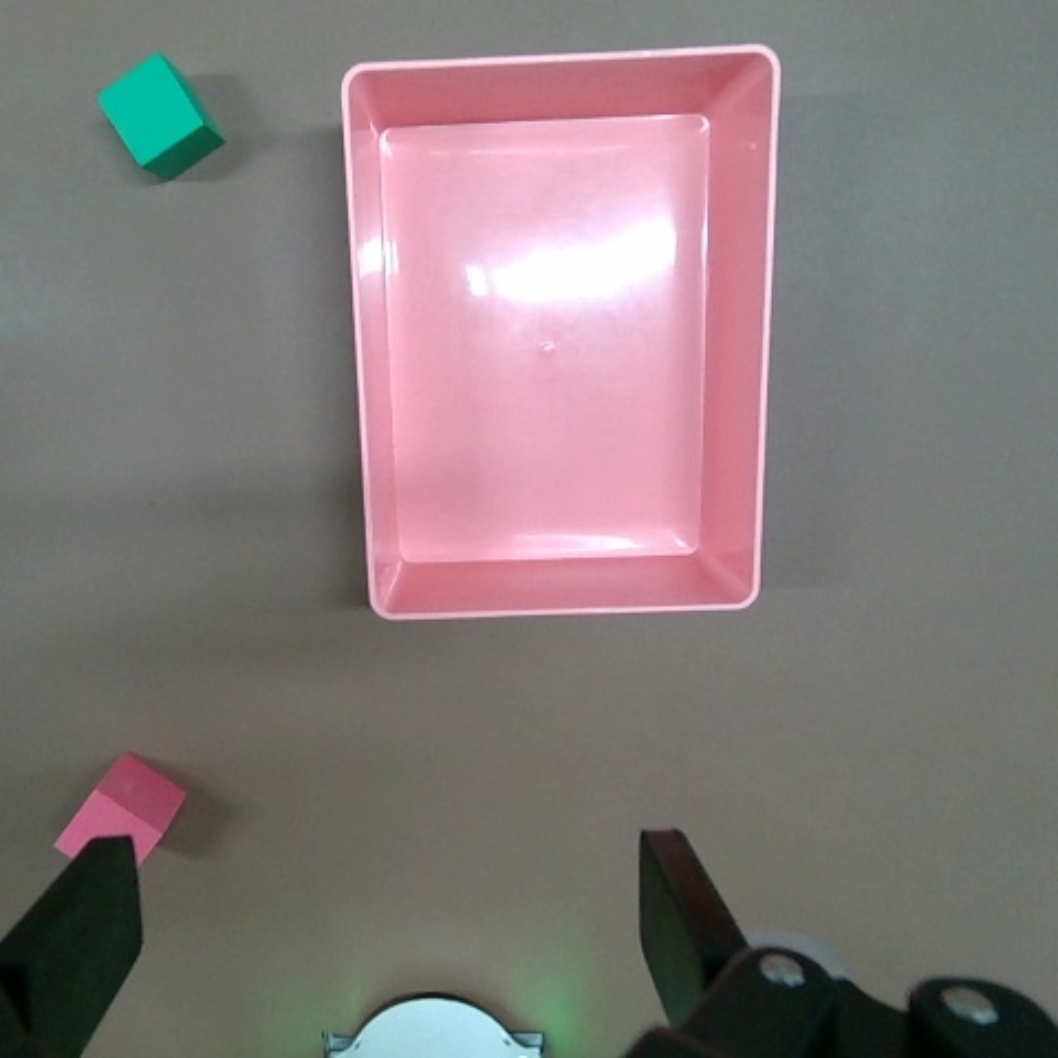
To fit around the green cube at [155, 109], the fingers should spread 2.1 inches.
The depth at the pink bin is 22.4 inches.
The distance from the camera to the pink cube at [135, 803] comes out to 25.0 inches.
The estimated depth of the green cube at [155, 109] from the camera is 20.4 inches.
